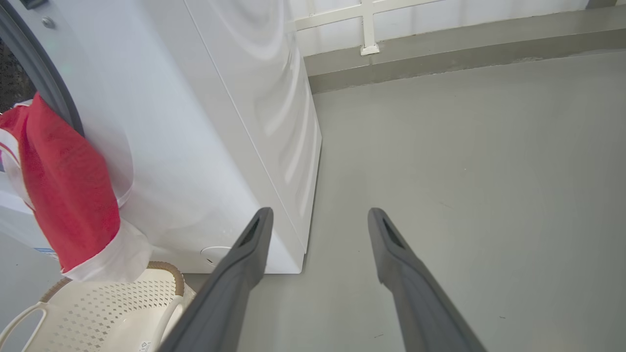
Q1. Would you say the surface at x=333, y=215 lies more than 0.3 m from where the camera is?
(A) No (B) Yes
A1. B

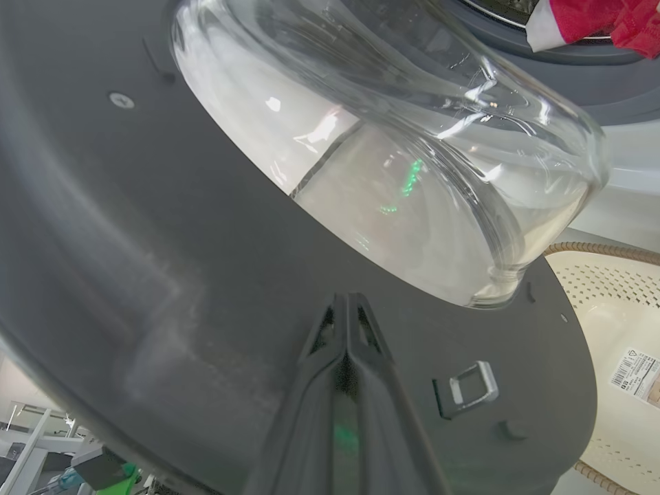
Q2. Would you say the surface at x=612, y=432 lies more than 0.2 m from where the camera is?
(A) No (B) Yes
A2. B

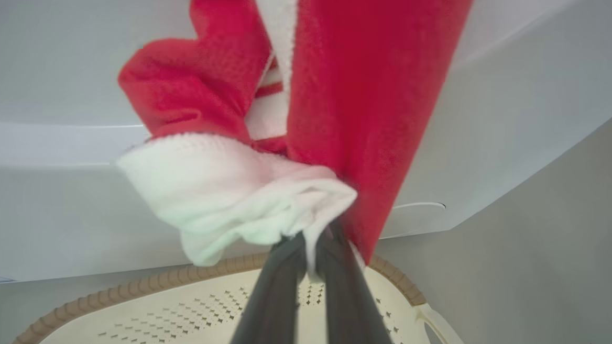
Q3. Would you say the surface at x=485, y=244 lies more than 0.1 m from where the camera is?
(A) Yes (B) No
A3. A

